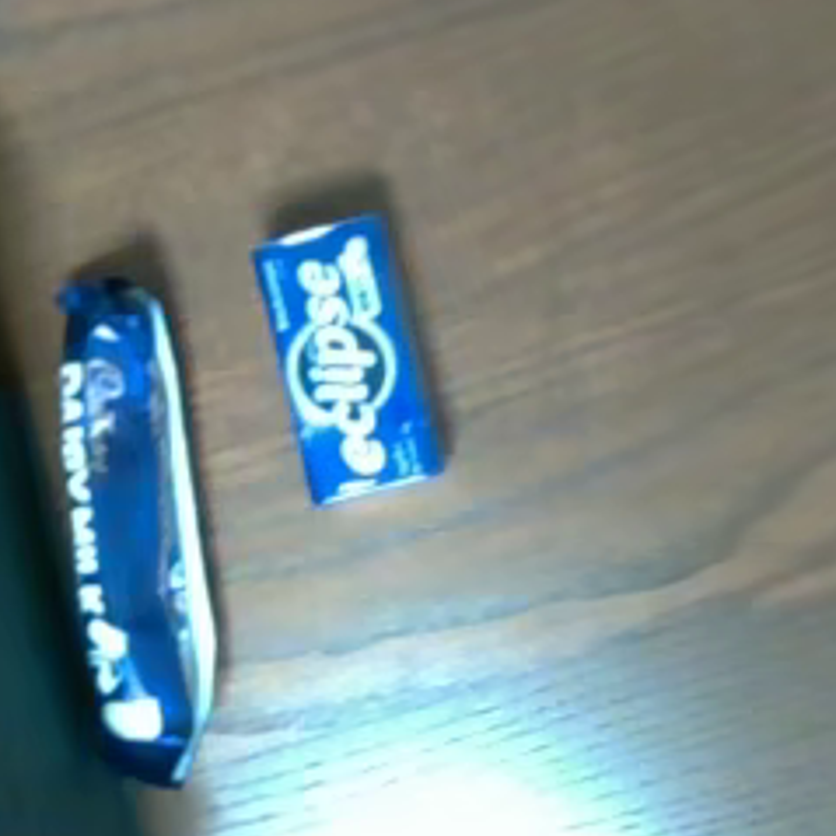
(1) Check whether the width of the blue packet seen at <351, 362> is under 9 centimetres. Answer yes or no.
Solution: yes
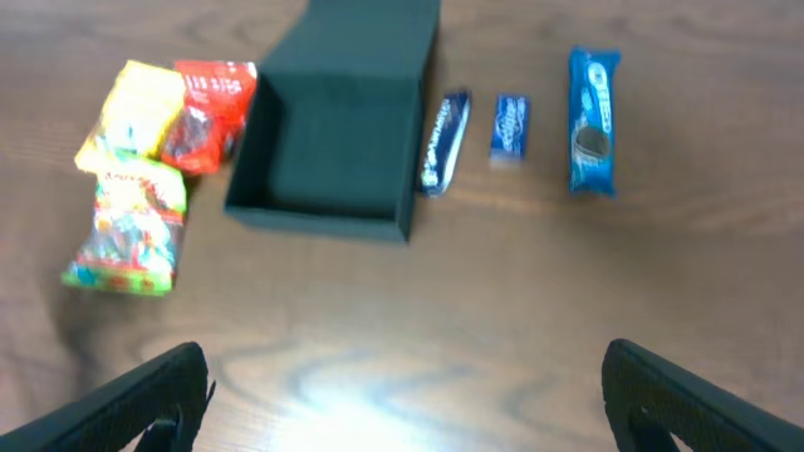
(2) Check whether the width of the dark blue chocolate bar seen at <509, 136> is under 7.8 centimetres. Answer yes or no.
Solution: yes
